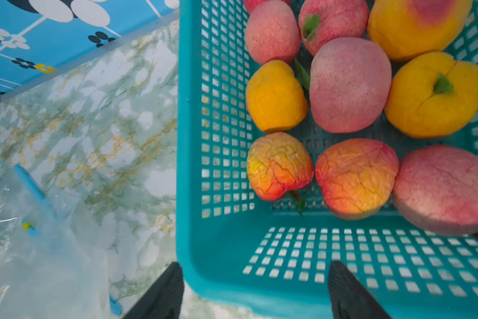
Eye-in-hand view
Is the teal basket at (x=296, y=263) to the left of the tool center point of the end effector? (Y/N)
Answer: N.
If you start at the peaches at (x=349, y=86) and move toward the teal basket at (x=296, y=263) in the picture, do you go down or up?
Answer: Down.
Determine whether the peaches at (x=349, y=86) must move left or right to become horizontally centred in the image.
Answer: Left.
